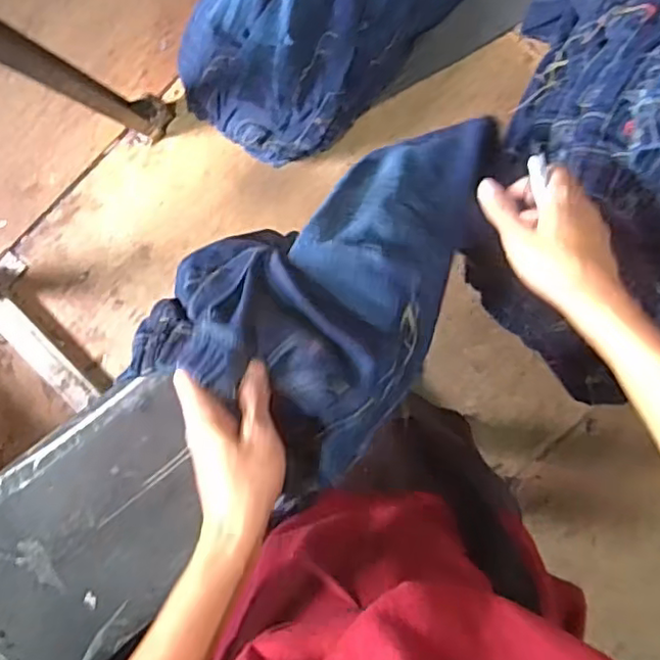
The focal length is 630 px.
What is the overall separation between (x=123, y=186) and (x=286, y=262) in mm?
1067

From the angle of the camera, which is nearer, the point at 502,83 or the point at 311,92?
the point at 311,92

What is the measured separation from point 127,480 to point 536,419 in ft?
3.869

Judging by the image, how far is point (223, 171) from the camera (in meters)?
1.457

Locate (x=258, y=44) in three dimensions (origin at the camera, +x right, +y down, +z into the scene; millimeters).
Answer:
(-148, -588, 1234)

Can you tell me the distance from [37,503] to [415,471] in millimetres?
381

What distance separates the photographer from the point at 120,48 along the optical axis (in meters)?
1.413

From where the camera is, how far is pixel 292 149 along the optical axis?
131.7cm

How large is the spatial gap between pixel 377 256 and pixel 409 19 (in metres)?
1.013

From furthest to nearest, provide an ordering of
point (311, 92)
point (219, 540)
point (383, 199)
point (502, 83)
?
point (502, 83)
point (311, 92)
point (383, 199)
point (219, 540)

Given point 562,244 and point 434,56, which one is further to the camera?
point 434,56

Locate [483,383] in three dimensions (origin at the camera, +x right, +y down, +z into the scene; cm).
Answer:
(35.5, 12.0, 154.6)

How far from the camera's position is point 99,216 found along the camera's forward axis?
4.832ft

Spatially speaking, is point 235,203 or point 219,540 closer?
point 219,540

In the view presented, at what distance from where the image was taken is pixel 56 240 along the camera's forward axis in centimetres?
146.4

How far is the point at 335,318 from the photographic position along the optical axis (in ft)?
1.774

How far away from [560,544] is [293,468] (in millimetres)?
1270

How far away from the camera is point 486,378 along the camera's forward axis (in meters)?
1.538

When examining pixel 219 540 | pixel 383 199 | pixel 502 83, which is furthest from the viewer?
pixel 502 83

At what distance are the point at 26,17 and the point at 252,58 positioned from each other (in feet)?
2.172

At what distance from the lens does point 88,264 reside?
147.7 centimetres

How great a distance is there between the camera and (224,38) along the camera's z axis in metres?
1.242

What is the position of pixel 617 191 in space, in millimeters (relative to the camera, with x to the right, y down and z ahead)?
(291, -145, 666)
